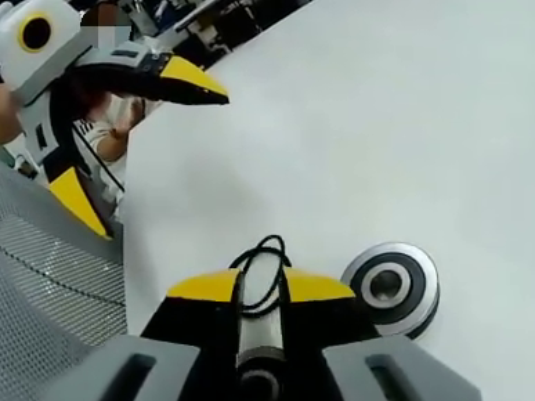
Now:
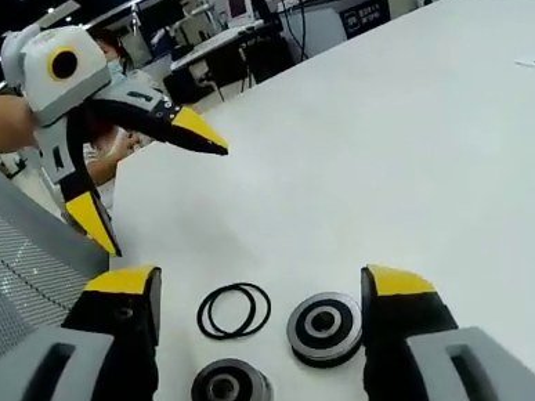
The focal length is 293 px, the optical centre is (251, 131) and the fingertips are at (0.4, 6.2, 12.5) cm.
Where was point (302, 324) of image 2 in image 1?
[357, 290]
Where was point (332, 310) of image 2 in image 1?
[397, 268]
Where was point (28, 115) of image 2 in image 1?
[10, 98]
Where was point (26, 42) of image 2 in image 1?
out of view
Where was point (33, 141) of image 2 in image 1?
[18, 124]
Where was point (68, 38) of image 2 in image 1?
[37, 4]
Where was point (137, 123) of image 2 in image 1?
[127, 84]
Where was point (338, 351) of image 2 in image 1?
[410, 324]
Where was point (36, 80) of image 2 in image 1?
[8, 56]
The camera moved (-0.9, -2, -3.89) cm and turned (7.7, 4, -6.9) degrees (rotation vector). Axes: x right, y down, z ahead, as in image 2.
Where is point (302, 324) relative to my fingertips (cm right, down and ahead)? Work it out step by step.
In image 1: (357, 290)
Lens distortion: too large to triangulate
Depth ≈ 13.4 cm
Right of the camera ≈ 2.8 cm
Down from the camera ≈ 10.6 cm
From the fingertips = (right, down, depth) - fingertips = (2.8, 10.6, 13.4) - (0.4, 6.2, 12.5) = (2.4, 4.4, 0.9) cm
Between the fingers? no
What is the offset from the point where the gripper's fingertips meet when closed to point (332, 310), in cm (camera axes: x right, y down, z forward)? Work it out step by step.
In image 1: (397, 268)
Lens distortion: too large to triangulate
Depth ≈ 13.2 cm
Right of the camera ≈ 4.4 cm
Down from the camera ≈ 9.6 cm
From the fingertips = (right, down, depth) - fingertips = (4.4, 9.6, 13.2) - (0.4, 6.2, 12.5) = (4.0, 3.4, 0.7) cm
Between the fingers? no
